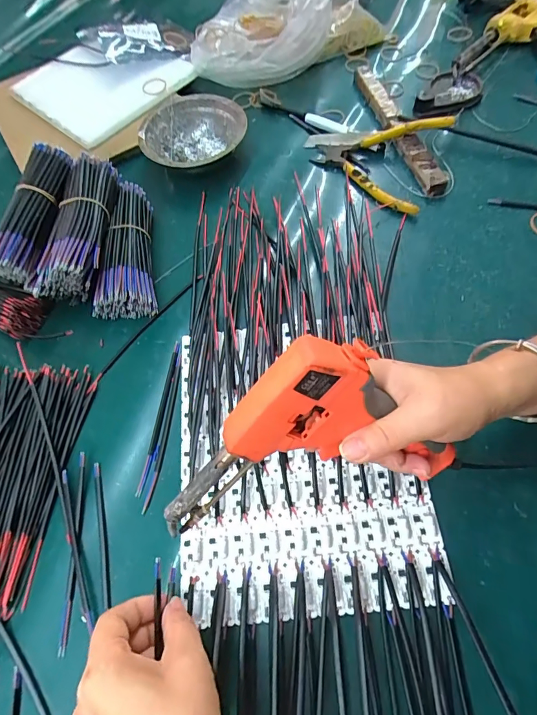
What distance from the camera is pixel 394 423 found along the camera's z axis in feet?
0.77

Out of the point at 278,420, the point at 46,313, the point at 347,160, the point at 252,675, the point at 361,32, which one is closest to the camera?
the point at 278,420

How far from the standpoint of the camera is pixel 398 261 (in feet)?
1.37

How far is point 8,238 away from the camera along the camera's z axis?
1.238 feet

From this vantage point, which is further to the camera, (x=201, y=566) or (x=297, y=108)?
(x=297, y=108)

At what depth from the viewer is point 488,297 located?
397 mm

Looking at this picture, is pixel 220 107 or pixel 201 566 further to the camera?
pixel 220 107

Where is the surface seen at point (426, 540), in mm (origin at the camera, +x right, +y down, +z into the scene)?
(119, 138, 307)

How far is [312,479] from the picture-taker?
0.33 m

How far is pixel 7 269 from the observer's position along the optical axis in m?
0.38

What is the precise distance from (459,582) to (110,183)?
476mm

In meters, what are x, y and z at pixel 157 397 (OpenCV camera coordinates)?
(-0.103, 0.037, 0.379)

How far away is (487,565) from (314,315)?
0.810 feet

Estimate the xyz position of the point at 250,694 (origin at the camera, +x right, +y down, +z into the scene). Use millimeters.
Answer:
(-12, 223, 270)

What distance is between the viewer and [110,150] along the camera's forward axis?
49.7 cm

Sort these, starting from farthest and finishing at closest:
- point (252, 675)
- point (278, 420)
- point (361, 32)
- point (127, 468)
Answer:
point (361, 32) > point (127, 468) > point (252, 675) > point (278, 420)

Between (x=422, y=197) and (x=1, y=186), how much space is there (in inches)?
19.72

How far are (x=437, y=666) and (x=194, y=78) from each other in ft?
2.21

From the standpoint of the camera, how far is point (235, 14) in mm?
535

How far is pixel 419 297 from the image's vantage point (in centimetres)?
39.9

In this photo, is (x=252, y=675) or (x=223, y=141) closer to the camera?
(x=252, y=675)

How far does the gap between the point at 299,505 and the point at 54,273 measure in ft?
0.98

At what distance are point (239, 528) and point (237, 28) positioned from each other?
588 millimetres
